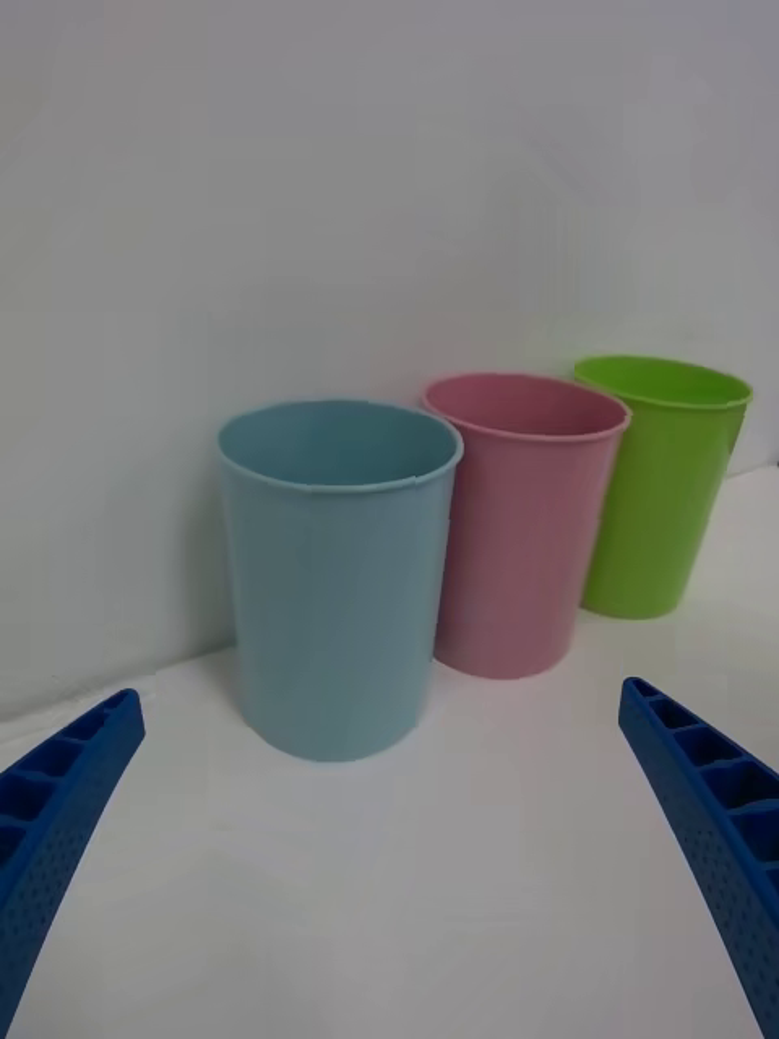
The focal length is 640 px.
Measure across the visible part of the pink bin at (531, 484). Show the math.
Actual size ≈ 26.1 cm
Opposite edges: (527, 375), (527, 674)
Apparent size = 674 - 375 = 299 px
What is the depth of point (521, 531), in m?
0.471
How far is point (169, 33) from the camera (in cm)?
35.9
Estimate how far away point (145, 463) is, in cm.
45.3
